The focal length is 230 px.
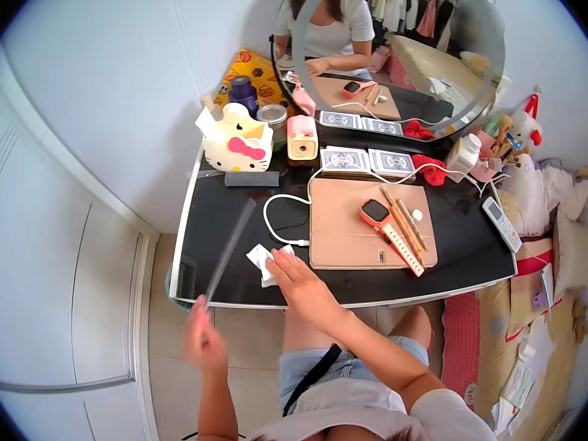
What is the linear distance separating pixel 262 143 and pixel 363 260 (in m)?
0.264

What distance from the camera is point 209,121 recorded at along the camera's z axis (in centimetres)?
36.7

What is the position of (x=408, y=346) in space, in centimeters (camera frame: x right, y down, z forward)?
(31.1, 34.1, 48.4)

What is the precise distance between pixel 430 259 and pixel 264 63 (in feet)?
1.576

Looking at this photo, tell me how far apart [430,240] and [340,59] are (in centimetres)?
62.6

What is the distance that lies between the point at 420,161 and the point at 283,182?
0.336 meters

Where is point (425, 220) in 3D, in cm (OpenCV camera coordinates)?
(25.8, 0.0, 38.9)

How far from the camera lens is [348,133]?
0.468 m

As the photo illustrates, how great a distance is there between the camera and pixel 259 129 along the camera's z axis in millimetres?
389

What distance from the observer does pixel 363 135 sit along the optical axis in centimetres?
47.0

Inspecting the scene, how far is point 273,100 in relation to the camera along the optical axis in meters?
0.442

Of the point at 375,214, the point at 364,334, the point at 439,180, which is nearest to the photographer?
the point at 364,334

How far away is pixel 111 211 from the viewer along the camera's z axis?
33.35 inches

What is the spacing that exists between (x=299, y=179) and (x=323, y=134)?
4.50 inches

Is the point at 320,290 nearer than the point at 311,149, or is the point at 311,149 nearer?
the point at 320,290

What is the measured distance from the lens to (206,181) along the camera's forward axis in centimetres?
45.3

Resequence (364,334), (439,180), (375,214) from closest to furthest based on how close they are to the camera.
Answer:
(364,334) < (375,214) < (439,180)

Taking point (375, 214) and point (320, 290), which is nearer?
point (320, 290)

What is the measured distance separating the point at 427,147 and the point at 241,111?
0.436 metres

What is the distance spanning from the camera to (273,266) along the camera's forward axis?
1.180ft

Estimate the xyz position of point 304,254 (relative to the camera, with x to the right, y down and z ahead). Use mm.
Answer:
(18, 57, 378)

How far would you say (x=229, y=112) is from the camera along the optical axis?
35.2cm

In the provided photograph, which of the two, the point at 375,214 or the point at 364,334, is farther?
the point at 375,214
